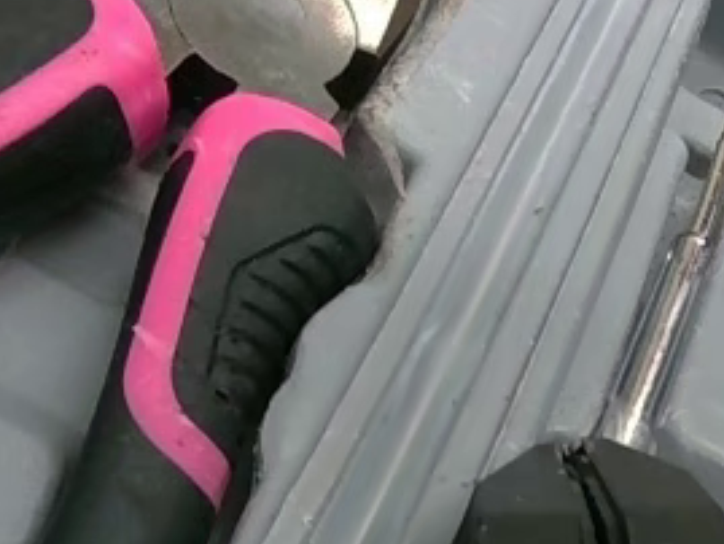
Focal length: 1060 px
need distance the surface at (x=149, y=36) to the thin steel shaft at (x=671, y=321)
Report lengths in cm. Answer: distance from the surface at (x=149, y=36) to the thin steel shaft at (x=671, y=321) is roughly 6.5 centimeters
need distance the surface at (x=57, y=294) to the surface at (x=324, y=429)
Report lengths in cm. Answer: distance from the surface at (x=57, y=294) to the surface at (x=324, y=429) is roughly 3.5 centimeters
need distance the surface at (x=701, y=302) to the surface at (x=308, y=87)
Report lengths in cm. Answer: distance from the surface at (x=701, y=302) to the surface at (x=308, y=87) is roughly 5.2 centimeters
